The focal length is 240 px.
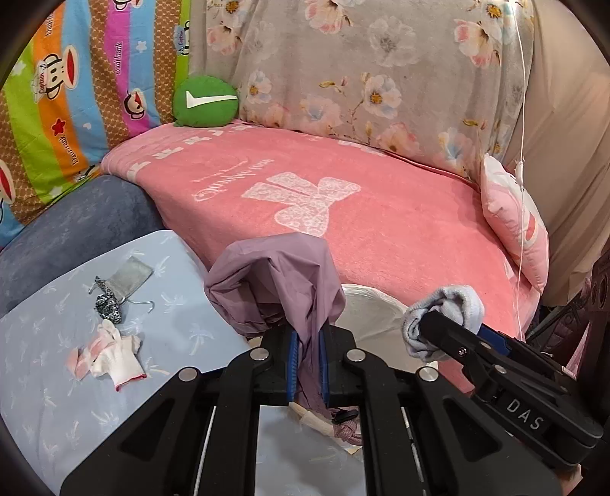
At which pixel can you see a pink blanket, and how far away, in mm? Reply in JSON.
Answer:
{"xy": [343, 206], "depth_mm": 523}

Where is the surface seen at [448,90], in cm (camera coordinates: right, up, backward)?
(48.7, 56.0, -57.4)

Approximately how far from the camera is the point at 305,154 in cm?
73.0

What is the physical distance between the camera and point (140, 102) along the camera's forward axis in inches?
26.31

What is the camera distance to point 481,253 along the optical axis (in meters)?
0.457

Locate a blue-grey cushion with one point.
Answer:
(68, 237)

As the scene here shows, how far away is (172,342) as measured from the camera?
276mm

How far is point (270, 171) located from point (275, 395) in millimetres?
612

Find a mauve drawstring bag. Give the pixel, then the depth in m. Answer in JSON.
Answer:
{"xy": [278, 282], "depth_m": 0.097}

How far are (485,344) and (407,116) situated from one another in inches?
34.30

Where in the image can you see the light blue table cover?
(45, 381)

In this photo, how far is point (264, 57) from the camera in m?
0.761

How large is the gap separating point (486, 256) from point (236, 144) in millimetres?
856

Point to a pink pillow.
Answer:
(514,225)

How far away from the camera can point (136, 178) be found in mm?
581

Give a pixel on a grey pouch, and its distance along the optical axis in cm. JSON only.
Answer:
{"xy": [129, 276], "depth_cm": 33.4}

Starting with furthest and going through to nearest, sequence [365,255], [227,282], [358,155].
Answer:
[358,155] → [365,255] → [227,282]

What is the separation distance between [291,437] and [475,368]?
9.20 inches

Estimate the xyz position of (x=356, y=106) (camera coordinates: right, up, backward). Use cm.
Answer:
(18.0, 55.8, -78.4)

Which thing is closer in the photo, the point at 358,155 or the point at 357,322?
the point at 357,322

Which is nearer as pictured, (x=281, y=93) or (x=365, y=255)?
(x=365, y=255)

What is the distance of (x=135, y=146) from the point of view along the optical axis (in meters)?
0.701

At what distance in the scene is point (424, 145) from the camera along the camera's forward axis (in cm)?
75.7
